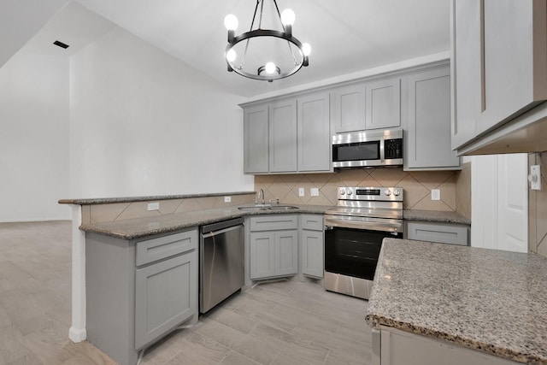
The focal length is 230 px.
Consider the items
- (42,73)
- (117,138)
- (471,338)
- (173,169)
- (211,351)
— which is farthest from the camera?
(42,73)

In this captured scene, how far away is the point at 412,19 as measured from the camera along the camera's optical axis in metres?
1.96

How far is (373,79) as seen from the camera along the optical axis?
8.50 feet

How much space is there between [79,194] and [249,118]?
5532mm

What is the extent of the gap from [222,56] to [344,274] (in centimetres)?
273

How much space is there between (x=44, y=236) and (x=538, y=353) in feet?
22.3

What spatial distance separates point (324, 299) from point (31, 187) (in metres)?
7.69

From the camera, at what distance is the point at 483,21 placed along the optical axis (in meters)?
0.63

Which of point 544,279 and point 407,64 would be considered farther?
point 407,64

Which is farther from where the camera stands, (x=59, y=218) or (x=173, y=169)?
(x=59, y=218)

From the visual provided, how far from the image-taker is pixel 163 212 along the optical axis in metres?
2.32

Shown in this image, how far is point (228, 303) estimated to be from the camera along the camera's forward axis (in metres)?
2.35

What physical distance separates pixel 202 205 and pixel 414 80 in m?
2.70

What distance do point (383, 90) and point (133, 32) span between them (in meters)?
2.58

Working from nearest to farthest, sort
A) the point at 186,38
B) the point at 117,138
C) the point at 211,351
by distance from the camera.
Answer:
1. the point at 211,351
2. the point at 186,38
3. the point at 117,138

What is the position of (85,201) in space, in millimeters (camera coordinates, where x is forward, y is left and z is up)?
(1713, 1389, -139)

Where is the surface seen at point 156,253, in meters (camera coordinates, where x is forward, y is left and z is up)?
(1.64, 0.83, -0.50)

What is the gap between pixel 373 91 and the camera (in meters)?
2.61

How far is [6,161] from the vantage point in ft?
18.6

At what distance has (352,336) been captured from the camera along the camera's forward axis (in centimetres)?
183

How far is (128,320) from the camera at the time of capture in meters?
1.49

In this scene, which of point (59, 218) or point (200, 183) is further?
point (59, 218)

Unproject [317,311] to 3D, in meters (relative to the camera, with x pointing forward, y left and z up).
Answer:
(2.18, -0.41, -1.22)
